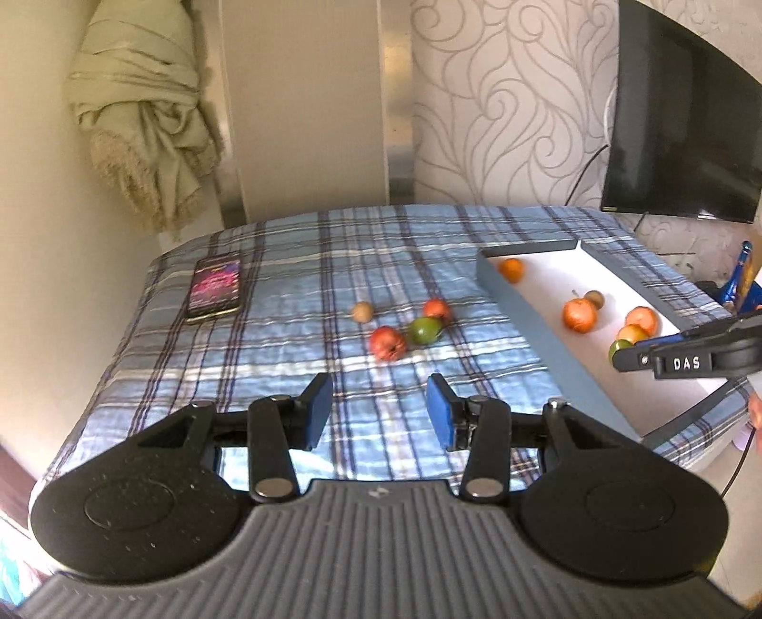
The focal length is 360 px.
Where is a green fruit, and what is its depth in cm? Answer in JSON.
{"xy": [424, 329], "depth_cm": 35.1}
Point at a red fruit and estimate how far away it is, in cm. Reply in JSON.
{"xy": [387, 342], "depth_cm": 33.0}
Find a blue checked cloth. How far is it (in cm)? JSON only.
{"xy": [308, 267], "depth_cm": 49.8}
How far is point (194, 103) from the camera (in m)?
0.499
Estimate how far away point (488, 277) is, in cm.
41.8
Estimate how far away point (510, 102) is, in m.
0.647
